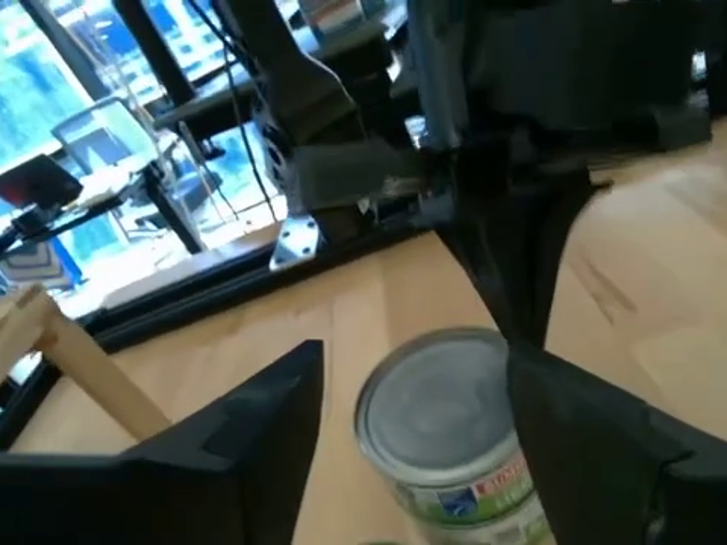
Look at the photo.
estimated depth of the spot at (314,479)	2.8in
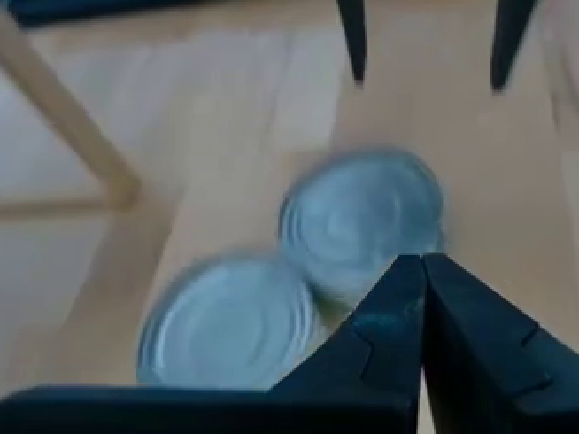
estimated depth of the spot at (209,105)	17.0in
